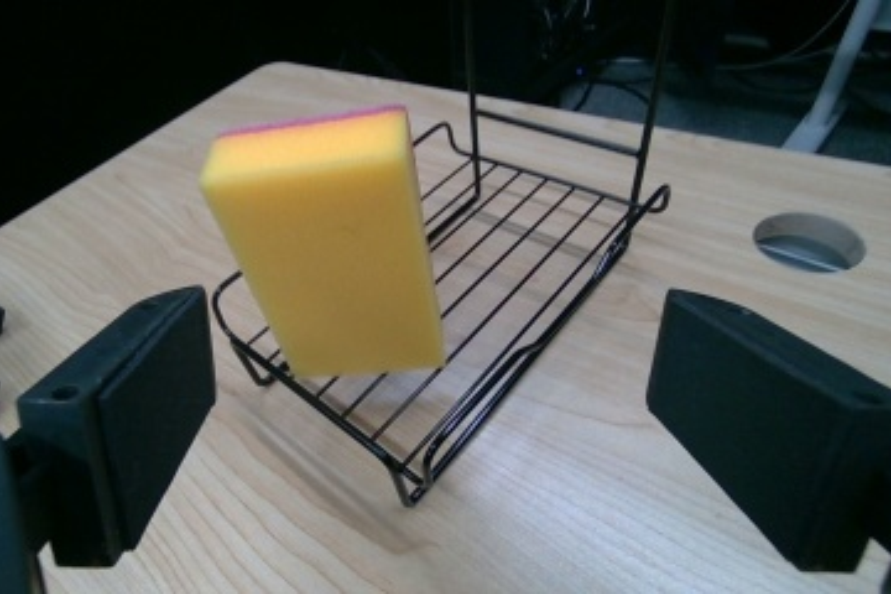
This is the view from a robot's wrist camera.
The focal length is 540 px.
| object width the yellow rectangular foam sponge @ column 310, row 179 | 67 mm |
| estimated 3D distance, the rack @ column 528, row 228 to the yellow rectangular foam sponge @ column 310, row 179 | 206 mm |
